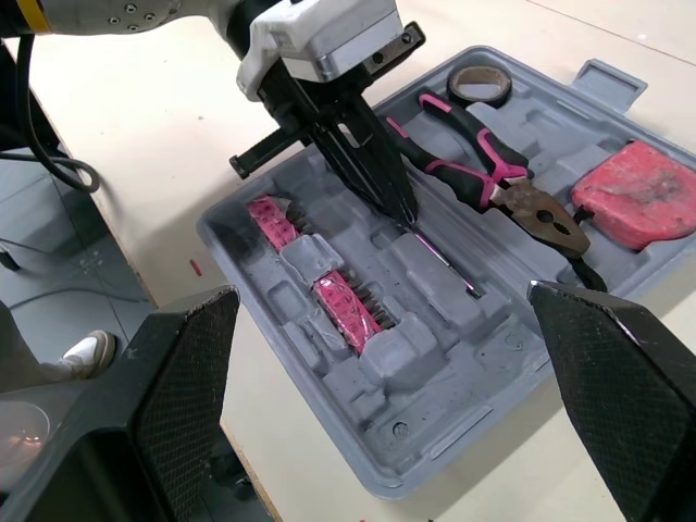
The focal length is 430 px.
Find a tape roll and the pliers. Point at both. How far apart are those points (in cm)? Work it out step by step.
Tape roll: at (484, 84), depth ≈ 30.7 cm
Pliers: at (504, 187), depth ≈ 25.2 cm
Difference in the image plane ≈ 8.6 cm
Depth difference = 30.7 − 25.2 = 5.5 cm
Straight-line distance = √(difference in the image plane² + depth difference²) = √(8.6² + 5.5²) = 10.2 cm
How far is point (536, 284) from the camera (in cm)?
10.2
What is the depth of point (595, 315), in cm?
7.7
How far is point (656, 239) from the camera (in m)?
0.212
